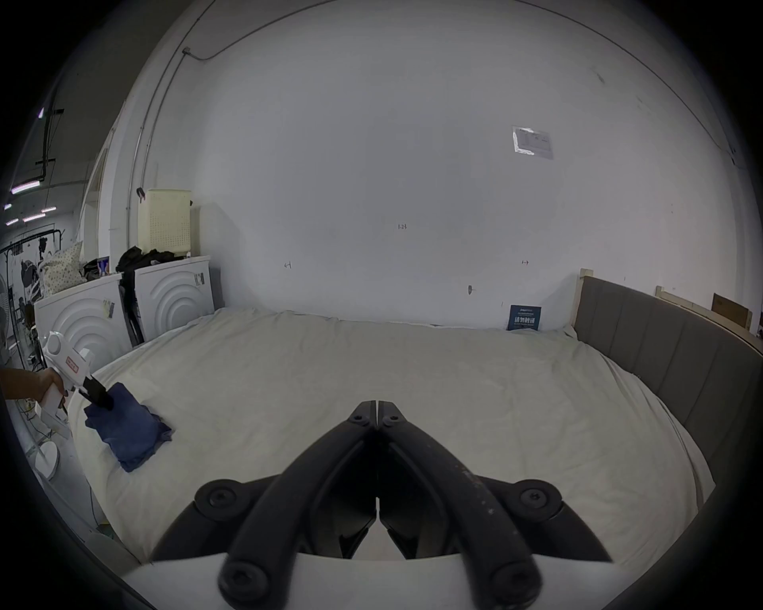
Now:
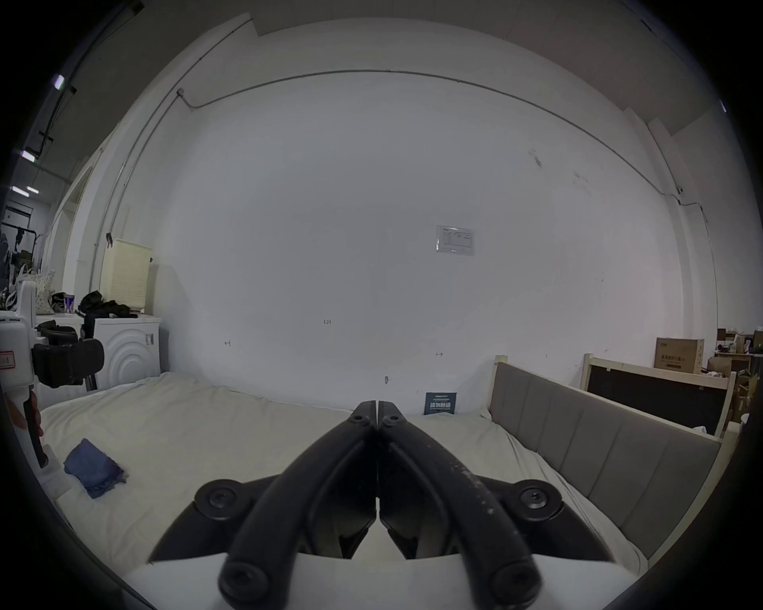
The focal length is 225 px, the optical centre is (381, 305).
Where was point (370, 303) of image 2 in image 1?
[449, 204]
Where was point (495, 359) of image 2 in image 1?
[580, 272]
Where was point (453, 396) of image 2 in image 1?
[538, 310]
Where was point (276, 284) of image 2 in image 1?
[339, 193]
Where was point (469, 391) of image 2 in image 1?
[553, 306]
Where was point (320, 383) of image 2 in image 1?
[396, 296]
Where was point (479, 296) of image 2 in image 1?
[563, 202]
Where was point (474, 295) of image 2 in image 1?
[558, 201]
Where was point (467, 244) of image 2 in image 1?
[546, 147]
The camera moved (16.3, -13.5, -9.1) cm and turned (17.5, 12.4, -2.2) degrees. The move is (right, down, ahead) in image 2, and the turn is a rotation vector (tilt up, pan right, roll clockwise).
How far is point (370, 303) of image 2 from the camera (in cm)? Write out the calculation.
Same point in image 1: (449, 204)
Lens distortion: too large to triangulate
Estimated depth ≈ 118.5 cm
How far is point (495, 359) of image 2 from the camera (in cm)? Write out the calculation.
Same point in image 1: (580, 272)
Lens distortion: too large to triangulate
Estimated depth ≈ 111.6 cm
